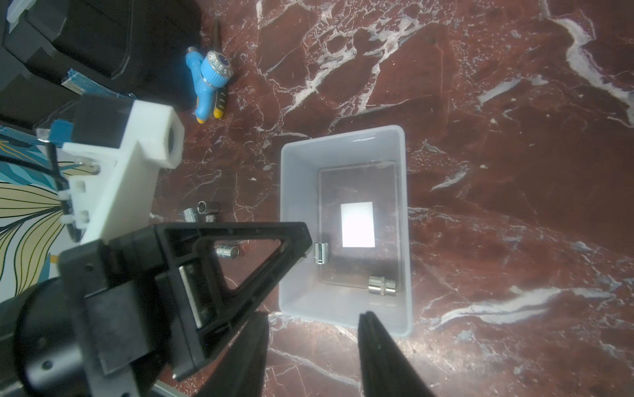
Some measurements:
Of the point at x=530, y=106 and the point at x=128, y=331, the lower depth value goes to the point at x=128, y=331.
Measured from the camera, the point at x=92, y=171 is 13.0 cm away.
The 3D distance between the point at x=92, y=171 and the point at x=50, y=53 comes to 23.8 cm.
Between the point at x=128, y=331 and the point at x=530, y=106, the distance is 31.0 cm.
Of the point at x=50, y=53 and the point at x=398, y=307, the camera is closer to the point at x=398, y=307.
The point at x=374, y=177 is at a depth of 24.5 cm.
Relative to the camera, the point at x=485, y=264 sits at a depth of 19.8 cm.
